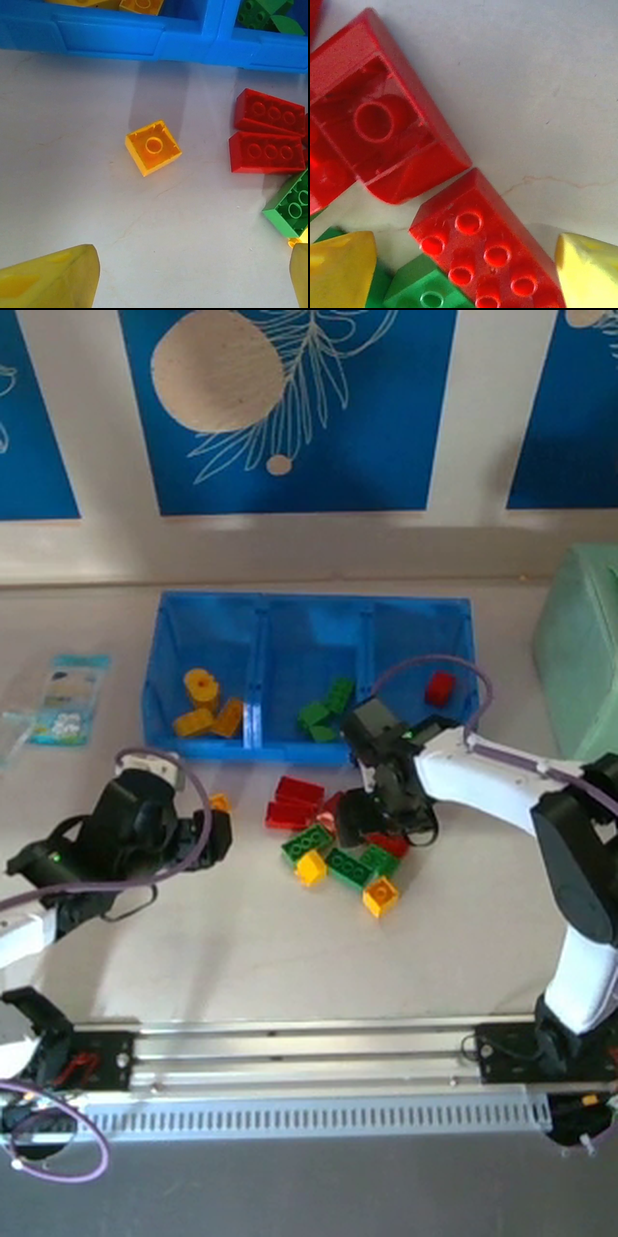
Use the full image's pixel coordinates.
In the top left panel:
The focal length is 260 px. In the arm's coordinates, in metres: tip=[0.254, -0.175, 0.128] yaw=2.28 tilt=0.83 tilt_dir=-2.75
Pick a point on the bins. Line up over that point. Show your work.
Bins: at (110, 36)
Spot straight below the gripper: (146, 253)
Error right in the image ≈ -0.039 m
Error up in the image ≈ 0.144 m
Image right, in the arm's axes = (cos(yaw), sin(yaw)) = (cos(2.28), sin(2.28)) = (-0.651, 0.759)
Image up, in the arm's axes = (-sin(yaw), cos(yaw)) = (-0.759, -0.651)
Move = error right × image right + error up × image up = -0.039 × (-0.651, 0.759) + 0.144 × (-0.759, -0.651) = (-0.084, -0.123) m
Target = tip + move = (0.254, -0.175) + (-0.084, -0.123) = (0.170, -0.298) m
Distance to move = √((-0.084)² + (-0.123)²) = 0.149 m
Lined up before moving (within 0.02 m)? 0.149 ≥ 0.02, so no
